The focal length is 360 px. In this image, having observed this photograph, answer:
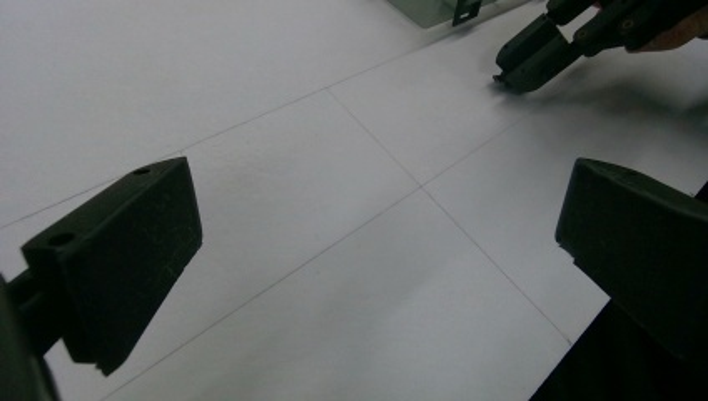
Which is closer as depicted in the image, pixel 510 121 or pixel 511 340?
pixel 511 340

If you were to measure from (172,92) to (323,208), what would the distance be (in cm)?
11.9

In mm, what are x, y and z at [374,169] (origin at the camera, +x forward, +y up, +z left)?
(210, 18, -12)

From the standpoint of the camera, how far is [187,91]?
0.22 m

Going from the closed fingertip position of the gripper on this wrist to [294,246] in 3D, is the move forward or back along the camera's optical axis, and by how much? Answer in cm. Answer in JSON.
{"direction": "forward", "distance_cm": 7.2}

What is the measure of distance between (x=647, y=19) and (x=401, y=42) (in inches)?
5.86

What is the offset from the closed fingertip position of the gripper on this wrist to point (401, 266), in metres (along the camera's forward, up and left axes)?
(0.074, -0.038, -0.019)

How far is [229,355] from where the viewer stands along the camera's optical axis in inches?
5.91

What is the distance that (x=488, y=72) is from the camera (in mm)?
272

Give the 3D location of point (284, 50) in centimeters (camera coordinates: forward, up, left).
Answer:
(25.2, 10.4, 4.9)

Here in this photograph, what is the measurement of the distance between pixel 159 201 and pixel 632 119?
1.057ft

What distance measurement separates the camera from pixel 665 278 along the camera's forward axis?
63mm

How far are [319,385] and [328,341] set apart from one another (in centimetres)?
1.7

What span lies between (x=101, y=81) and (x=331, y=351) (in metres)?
0.20

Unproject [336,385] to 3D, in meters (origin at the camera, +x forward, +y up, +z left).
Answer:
(0.150, -0.077, 0.007)

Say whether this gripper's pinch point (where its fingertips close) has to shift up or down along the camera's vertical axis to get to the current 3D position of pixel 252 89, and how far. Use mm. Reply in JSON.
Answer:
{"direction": "up", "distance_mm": 66}

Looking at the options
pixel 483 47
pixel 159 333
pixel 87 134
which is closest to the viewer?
pixel 159 333

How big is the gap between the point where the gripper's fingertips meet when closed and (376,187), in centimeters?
9.7

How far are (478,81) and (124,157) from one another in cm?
23.4

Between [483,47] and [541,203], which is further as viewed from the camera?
[483,47]

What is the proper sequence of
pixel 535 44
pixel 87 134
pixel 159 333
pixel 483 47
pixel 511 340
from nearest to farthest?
pixel 159 333
pixel 511 340
pixel 87 134
pixel 535 44
pixel 483 47

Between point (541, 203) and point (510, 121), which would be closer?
point (541, 203)

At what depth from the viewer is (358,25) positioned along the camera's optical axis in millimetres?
279

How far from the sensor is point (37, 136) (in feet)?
0.62

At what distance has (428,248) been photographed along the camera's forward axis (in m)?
0.19

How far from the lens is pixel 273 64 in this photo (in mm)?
243

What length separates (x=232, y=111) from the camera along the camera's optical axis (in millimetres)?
217
